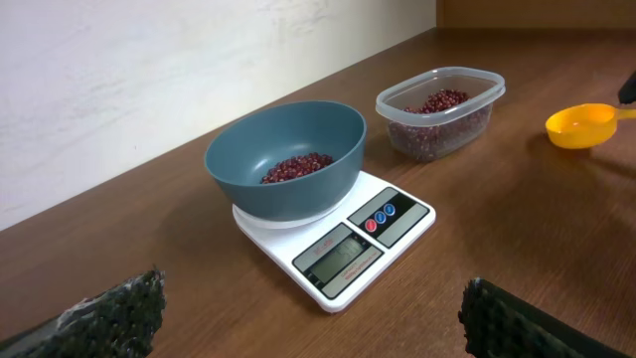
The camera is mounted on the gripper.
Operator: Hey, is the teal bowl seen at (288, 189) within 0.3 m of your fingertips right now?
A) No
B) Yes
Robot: B)
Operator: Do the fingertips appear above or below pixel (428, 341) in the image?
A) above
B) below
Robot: A)
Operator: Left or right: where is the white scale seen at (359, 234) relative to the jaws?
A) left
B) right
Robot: B)
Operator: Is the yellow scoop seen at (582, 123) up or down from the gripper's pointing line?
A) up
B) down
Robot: B)
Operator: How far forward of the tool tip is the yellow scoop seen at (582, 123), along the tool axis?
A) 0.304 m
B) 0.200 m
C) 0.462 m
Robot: A)
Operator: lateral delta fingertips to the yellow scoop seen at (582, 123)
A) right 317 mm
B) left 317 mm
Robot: A)
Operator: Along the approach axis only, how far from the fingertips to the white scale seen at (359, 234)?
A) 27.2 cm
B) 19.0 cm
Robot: B)
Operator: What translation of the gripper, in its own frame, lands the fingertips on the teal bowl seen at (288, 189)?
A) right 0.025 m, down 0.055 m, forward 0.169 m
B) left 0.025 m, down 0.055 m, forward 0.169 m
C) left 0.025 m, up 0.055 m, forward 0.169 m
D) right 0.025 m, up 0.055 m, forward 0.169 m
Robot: B)
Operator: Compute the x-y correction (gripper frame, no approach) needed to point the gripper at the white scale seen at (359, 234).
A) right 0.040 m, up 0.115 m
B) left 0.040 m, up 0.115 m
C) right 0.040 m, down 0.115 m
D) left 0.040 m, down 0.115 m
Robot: C)
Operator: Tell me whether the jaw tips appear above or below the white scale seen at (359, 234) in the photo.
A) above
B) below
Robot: B)
